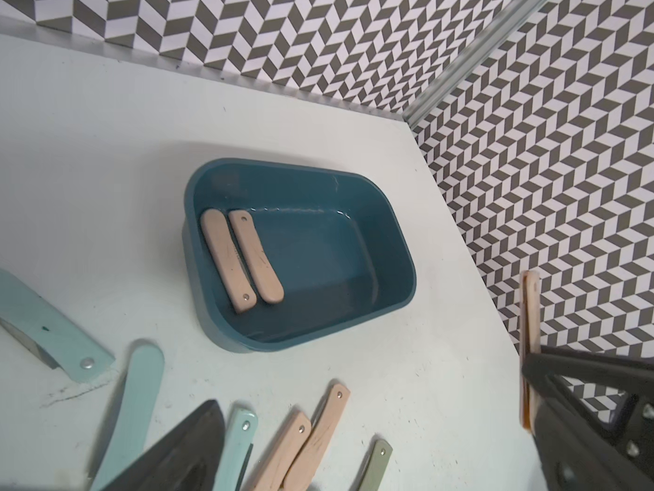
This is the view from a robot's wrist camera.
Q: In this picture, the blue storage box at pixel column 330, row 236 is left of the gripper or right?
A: left
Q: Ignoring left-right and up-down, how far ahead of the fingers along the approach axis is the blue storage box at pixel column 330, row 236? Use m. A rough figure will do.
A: 0.31m
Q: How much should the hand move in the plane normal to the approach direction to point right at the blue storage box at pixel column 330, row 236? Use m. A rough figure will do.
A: left by 0.05m and down by 0.11m
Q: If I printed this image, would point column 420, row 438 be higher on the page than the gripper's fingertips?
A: no
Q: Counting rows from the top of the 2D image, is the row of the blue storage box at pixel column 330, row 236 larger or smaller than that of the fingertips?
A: smaller
